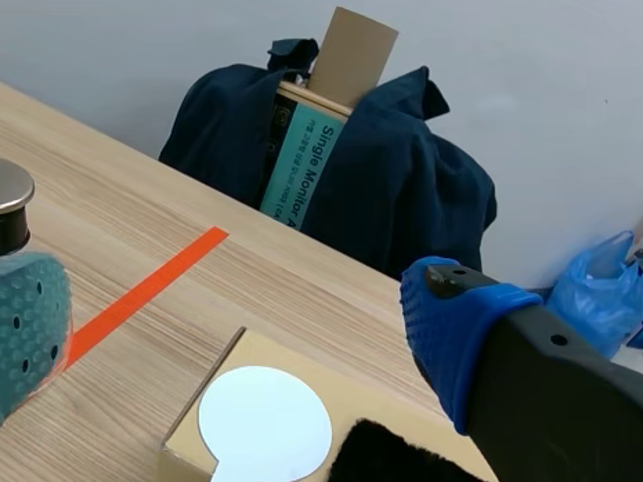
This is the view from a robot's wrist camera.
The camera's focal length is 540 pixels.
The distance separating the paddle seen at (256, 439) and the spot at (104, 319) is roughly 22.1 centimeters.
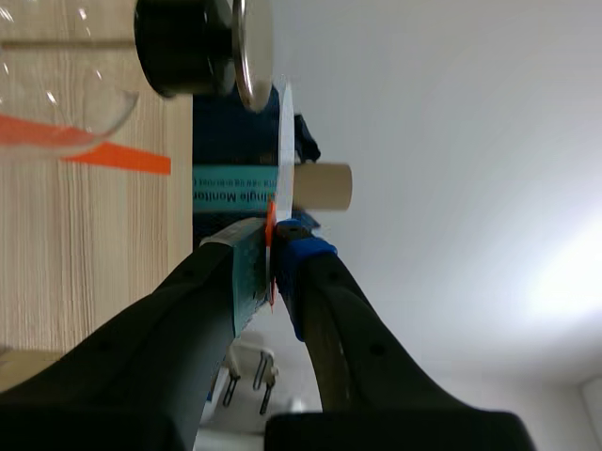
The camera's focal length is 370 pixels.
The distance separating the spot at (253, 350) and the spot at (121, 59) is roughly 203.0 centimeters.
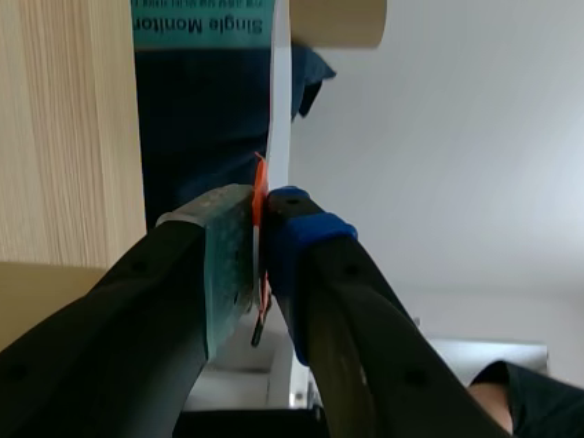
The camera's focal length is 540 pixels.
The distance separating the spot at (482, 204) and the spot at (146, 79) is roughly 143.6 centimeters.
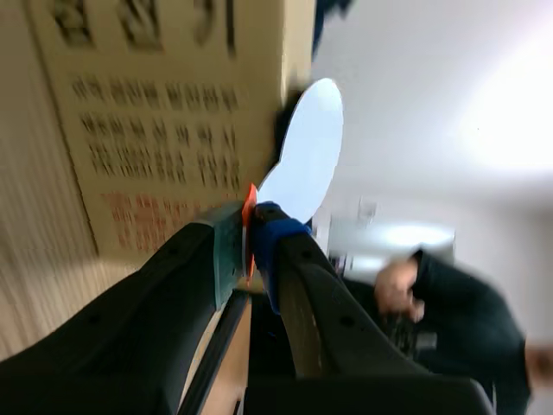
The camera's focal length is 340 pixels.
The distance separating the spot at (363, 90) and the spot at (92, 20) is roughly 148.2 centimeters.
